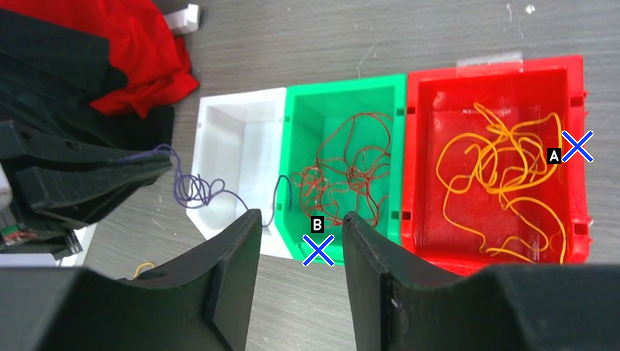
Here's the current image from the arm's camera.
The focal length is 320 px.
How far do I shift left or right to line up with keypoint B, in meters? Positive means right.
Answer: +0.017
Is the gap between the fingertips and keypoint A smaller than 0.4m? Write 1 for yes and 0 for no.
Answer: 1
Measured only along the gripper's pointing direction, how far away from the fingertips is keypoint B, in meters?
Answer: 0.072
